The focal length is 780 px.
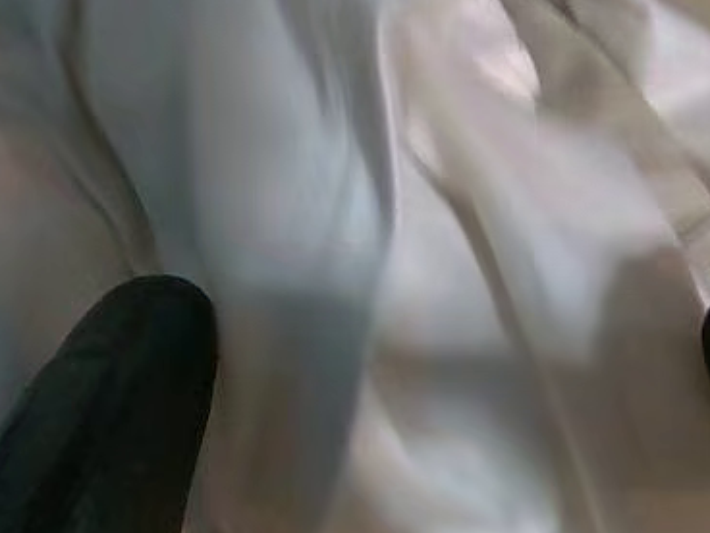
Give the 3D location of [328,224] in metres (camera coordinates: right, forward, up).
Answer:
(-0.003, 0.099, 0.005)

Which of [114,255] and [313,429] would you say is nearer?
[313,429]

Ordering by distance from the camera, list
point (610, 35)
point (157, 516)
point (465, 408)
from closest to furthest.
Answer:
point (157, 516)
point (465, 408)
point (610, 35)

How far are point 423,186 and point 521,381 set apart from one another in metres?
0.028

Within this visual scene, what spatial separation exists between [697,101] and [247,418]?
176 mm

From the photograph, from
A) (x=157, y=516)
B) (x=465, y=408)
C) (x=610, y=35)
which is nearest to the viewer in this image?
(x=157, y=516)

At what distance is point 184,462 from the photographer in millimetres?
82

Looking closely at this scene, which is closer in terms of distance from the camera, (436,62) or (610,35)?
(436,62)

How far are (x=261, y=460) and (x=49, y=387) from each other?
0.030m

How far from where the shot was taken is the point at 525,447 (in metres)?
0.095

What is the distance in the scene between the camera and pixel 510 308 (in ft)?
0.362

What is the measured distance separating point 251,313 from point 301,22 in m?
0.039

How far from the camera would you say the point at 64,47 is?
0.417 ft

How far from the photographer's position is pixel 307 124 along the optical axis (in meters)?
0.102

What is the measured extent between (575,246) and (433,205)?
0.066ft

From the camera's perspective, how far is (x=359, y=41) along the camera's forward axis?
99mm

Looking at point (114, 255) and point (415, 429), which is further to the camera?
point (114, 255)

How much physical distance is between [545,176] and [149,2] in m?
0.064

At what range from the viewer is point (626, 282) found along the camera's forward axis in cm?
9.2

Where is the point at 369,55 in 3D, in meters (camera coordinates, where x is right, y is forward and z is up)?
(0.002, 0.100, 0.027)

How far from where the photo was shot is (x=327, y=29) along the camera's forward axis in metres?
0.101

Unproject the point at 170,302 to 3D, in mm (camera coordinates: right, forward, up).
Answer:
(-20, 84, -4)

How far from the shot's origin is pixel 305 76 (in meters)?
0.103
